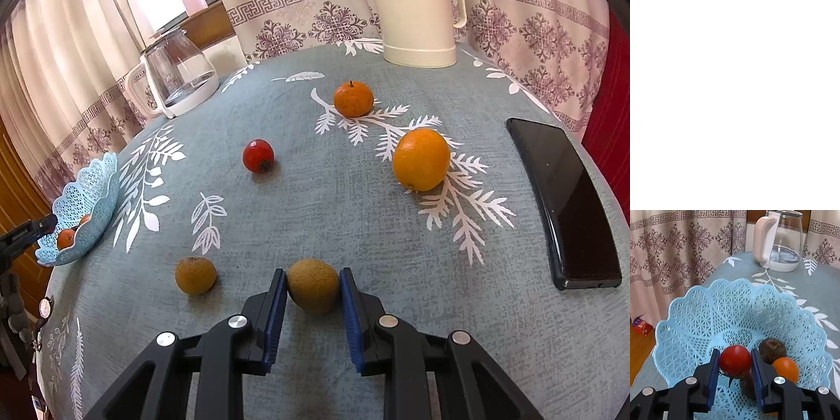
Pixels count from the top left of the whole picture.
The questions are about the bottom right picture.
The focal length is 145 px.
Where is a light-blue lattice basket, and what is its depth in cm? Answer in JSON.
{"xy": [693, 313], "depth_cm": 20.1}
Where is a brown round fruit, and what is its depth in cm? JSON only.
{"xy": [772, 349], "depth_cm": 18.1}
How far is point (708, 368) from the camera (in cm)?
9.4
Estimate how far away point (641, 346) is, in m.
1.015
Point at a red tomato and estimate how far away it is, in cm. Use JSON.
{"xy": [735, 360], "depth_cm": 10.6}
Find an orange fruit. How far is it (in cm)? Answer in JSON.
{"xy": [786, 369], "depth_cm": 14.9}
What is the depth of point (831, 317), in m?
0.264
